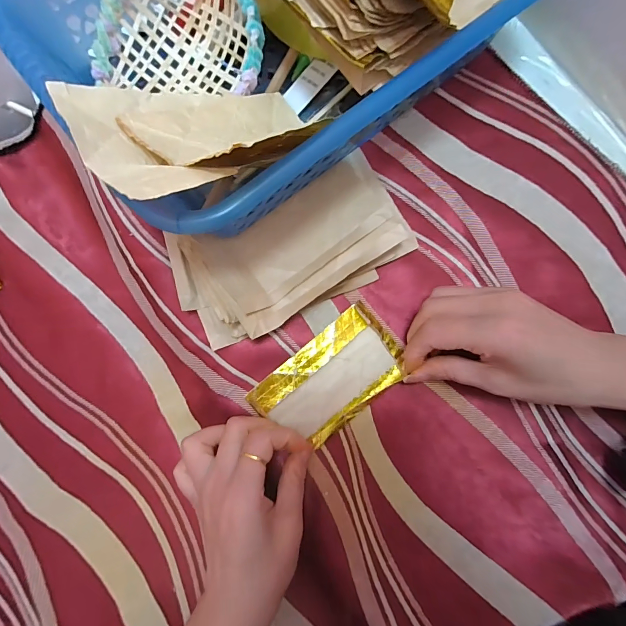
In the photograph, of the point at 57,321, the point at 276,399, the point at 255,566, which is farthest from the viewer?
the point at 57,321

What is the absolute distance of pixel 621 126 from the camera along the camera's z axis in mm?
288

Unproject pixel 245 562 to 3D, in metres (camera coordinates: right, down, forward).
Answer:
(-0.038, 0.141, 0.204)

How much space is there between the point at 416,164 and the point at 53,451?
14.39 inches

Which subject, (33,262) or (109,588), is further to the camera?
(33,262)

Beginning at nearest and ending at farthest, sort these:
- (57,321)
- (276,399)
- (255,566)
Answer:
(255,566)
(276,399)
(57,321)

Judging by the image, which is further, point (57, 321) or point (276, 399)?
point (57, 321)

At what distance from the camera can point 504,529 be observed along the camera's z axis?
0.816ft

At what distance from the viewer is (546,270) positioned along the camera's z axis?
27.6 centimetres

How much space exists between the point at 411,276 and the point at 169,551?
0.273 meters

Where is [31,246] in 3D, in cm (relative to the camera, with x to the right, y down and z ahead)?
(-23.8, -5.7, 30.6)

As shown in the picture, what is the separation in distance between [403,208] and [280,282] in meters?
0.116

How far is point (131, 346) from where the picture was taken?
0.291m

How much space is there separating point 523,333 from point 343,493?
16.0 centimetres

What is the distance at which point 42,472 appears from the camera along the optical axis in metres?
0.278

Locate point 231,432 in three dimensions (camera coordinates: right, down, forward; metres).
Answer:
(-0.053, 0.077, 0.234)

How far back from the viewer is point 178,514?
267 mm

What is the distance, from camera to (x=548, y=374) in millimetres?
202

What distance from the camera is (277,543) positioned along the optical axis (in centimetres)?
21.2

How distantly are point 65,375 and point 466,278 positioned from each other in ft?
1.059

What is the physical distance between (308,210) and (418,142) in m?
0.110

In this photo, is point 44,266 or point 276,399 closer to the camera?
point 276,399

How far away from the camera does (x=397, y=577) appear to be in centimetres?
24.3
